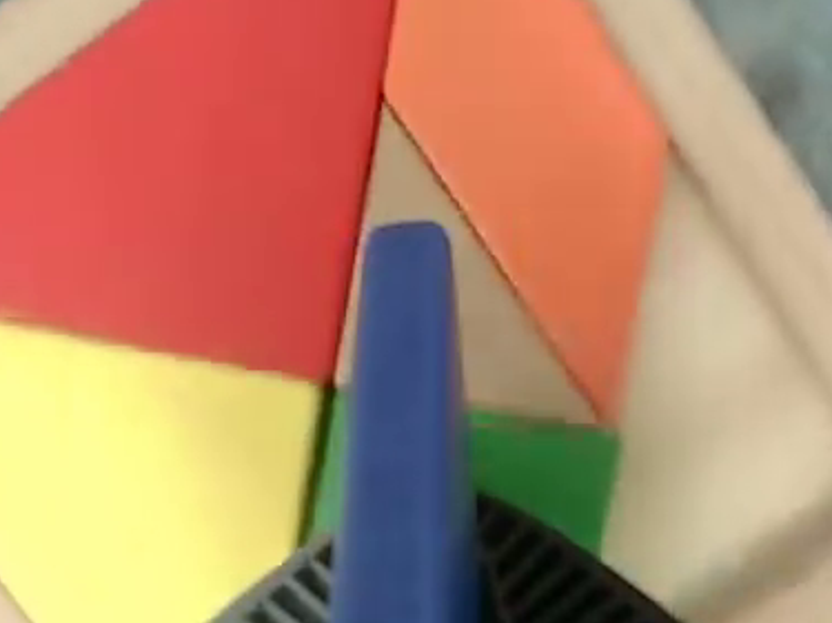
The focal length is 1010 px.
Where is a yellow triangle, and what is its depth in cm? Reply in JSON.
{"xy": [89, 457], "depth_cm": 12.3}
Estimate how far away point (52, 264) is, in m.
0.119
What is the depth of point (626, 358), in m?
0.117
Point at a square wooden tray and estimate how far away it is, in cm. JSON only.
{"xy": [797, 256], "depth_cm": 11.4}
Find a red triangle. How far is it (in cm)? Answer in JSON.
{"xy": [156, 167], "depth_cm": 11.5}
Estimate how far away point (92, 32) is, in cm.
11.3
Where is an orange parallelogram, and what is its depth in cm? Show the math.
Location: (531, 103)
Edge pixels: (444, 182), (624, 64)
Apparent span = √((624 - 444)² + (182 - 64)²) = 215 px
Physical span ≈ 2.3 cm
Distance from the camera = focal length × physical span / apparent span = 1010 × 2.3 / 215 = 10.8 cm
